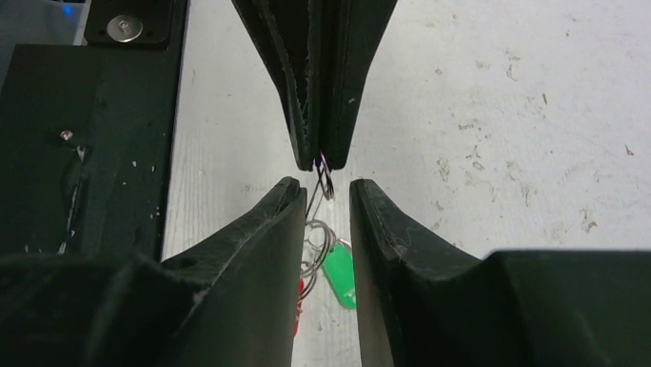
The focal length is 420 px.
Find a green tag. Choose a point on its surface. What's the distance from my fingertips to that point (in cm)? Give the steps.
Where the fingertips would meet: at (326, 188), depth: about 14.9 cm
Green tag: at (339, 266), depth: about 31.0 cm
Forward = object depth - fingertip depth = 31.0 - 14.9 = 16.1 cm
Right of the fingertips: about 0.6 cm
Down from the fingertips: about 7.8 cm
Total distance = sqrt(forward^2 + right^2 + down^2) = sqrt(16.1^2 + 0.6^2 + 7.8^2) = 17.9 cm
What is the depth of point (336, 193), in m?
0.335
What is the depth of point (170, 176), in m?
0.322
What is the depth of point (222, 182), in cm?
32.6
